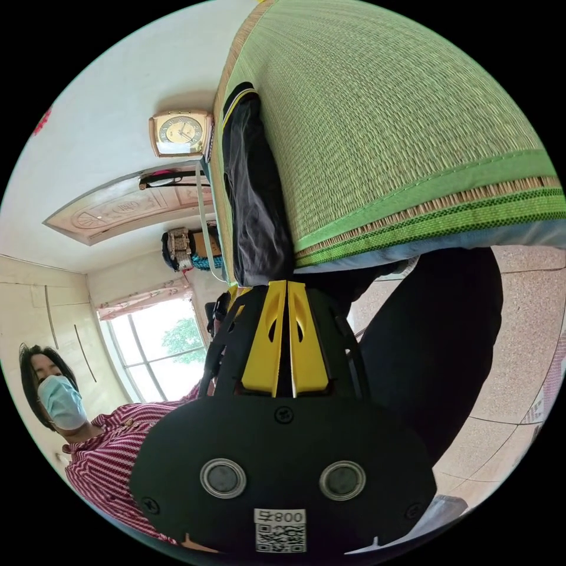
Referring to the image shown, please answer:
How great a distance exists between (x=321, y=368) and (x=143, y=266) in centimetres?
305.2

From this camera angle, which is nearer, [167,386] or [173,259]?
[173,259]

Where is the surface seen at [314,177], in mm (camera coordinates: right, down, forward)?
(33, -111, 142)

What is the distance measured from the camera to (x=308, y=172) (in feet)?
0.48

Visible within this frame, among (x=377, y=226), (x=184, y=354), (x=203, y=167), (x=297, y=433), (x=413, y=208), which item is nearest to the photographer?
(x=297, y=433)

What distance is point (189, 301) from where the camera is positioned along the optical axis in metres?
2.51

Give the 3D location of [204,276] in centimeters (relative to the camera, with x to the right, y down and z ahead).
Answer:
(-125.1, -19.3, 251.9)

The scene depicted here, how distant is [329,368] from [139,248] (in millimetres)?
2881

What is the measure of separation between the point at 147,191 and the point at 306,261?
156.7 centimetres

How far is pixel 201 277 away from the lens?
2.50 m

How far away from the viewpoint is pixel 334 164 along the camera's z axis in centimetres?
11.4

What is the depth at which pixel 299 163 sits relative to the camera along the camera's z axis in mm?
154

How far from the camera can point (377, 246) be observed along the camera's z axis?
10.7 centimetres

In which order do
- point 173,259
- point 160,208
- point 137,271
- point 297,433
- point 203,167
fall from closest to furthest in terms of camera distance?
point 297,433 → point 203,167 → point 160,208 → point 173,259 → point 137,271

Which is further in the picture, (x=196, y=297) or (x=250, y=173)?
(x=196, y=297)

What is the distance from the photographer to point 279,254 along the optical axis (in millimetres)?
208

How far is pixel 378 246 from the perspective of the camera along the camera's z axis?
107 millimetres

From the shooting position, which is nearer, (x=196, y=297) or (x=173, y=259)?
(x=173, y=259)

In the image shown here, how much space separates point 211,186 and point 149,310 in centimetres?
257.4

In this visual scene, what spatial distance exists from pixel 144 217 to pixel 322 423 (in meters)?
2.16

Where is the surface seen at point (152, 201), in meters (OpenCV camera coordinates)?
(-1.206, -0.811, 1.137)

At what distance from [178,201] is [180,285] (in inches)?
53.53

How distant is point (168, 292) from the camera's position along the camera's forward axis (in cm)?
221.9
